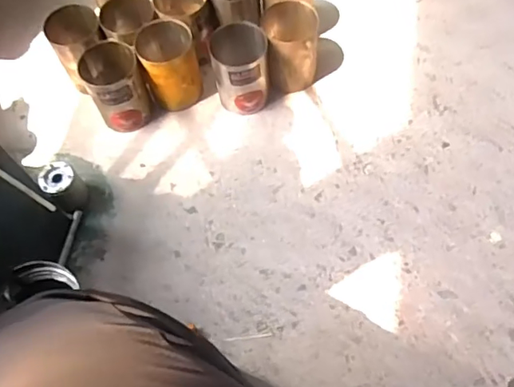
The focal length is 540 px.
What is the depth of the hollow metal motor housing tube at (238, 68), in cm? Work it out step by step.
Opposite edges: (236, 22), (243, 115)
True size ≈ 15.5 cm
Size in the image = √((243 − 236)² + (115 − 22)²) = 93 px
Distance = focal length × true size ÷ size in the image = 540 × 15.5 ÷ 93 = 90.0 cm
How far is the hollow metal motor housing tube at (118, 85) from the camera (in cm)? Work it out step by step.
Opposite edges: (97, 42), (135, 130)
True size ≈ 15.9 cm
Size in the image = √((135 − 97)² + (130 − 42)²) = 96 px
Distance = focal length × true size ÷ size in the image = 540 × 15.9 ÷ 96 = 89.4 cm
